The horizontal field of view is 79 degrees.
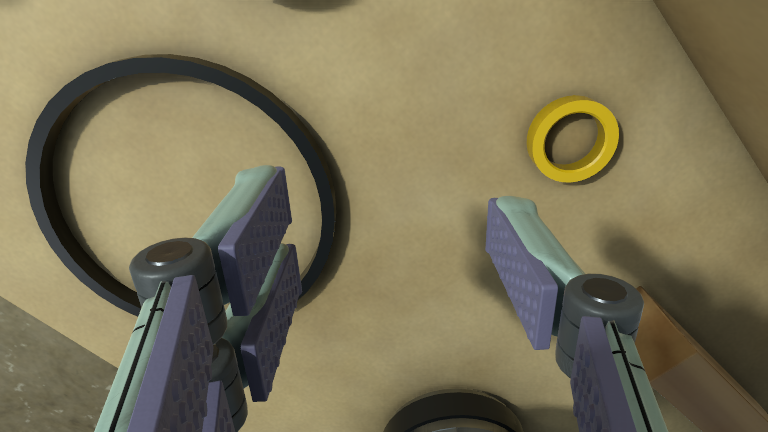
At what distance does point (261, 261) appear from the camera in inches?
4.37

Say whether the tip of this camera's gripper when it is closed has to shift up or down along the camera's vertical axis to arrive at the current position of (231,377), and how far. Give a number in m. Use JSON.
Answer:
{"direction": "down", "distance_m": 0.024}

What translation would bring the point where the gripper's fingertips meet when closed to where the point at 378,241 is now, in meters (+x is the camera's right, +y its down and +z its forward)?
(-0.005, 0.004, 0.148)

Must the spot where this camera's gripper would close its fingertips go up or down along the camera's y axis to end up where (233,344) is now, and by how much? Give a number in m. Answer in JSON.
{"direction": "down", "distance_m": 0.020}

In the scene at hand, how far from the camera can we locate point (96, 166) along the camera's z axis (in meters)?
0.257

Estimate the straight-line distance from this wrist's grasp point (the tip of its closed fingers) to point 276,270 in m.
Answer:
0.033

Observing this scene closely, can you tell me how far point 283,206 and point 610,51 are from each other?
189mm

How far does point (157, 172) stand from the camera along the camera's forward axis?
25.9 cm

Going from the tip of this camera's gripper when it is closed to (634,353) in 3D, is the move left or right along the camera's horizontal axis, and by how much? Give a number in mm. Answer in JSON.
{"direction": "right", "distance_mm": 44}

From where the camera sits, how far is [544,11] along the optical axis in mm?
224

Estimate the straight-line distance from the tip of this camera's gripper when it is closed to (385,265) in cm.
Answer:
15.6

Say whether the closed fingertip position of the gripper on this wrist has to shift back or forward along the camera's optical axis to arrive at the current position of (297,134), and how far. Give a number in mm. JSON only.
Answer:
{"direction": "forward", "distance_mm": 106}

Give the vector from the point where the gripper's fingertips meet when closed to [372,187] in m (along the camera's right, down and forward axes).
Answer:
(-0.009, -0.027, 0.132)

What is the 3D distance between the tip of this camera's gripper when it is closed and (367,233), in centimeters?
14.6

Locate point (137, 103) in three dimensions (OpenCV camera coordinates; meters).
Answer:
(-0.127, -0.058, 0.242)

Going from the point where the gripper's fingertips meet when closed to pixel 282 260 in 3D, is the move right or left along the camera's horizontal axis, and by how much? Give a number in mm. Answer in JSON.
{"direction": "left", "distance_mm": 32}

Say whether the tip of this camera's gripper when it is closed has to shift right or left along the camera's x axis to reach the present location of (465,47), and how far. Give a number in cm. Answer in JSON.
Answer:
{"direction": "right", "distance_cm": 3.8}

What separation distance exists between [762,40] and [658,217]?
12.4 cm

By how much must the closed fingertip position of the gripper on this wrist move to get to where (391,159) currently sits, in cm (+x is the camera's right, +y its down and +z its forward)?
(0.2, -4.2, 12.5)

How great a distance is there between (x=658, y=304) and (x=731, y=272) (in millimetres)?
51
